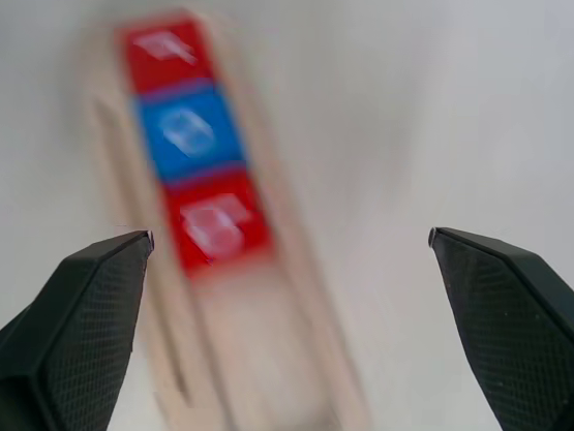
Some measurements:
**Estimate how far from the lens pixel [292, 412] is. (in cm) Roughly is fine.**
14

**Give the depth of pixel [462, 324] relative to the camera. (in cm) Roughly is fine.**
9

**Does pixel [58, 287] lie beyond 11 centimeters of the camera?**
No

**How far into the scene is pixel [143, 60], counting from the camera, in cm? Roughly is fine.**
16

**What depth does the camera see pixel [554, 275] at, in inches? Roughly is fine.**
3

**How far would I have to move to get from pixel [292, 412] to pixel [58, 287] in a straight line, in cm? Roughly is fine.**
10

